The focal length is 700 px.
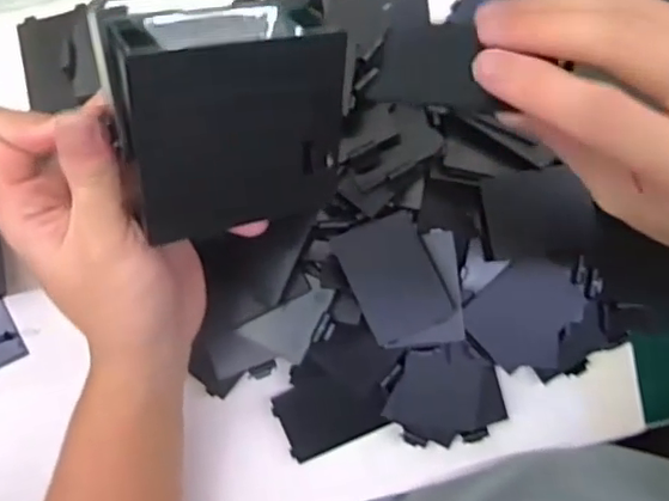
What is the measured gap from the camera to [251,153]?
0.28 m

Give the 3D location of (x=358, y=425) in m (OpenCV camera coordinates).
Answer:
(0.014, 0.101, 0.403)

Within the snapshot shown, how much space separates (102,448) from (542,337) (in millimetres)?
239

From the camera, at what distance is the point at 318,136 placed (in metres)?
0.29

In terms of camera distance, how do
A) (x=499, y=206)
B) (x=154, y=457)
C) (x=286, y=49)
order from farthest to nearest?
(x=499, y=206)
(x=154, y=457)
(x=286, y=49)

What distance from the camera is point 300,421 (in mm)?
403

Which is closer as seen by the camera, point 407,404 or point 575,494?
point 575,494

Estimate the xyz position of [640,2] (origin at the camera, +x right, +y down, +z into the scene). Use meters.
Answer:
(0.096, -0.078, 0.220)

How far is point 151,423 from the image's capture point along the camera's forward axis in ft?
1.08

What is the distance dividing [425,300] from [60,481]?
20.1 centimetres

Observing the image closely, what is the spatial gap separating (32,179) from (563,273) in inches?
10.73

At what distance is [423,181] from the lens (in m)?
0.38

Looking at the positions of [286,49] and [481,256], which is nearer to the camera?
[286,49]

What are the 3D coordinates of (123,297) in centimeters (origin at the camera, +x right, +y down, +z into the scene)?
(-8.5, 1.9, 28.5)

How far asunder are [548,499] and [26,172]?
0.29 meters

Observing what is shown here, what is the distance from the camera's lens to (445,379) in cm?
39.9

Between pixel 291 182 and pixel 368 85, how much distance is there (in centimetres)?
11.9

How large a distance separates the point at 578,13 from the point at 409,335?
7.45 inches

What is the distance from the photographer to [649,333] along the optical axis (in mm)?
411

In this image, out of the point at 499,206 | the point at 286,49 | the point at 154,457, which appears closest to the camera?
the point at 286,49

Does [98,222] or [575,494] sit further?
[575,494]

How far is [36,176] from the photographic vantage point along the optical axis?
0.29 metres

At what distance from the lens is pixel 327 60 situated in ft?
0.91
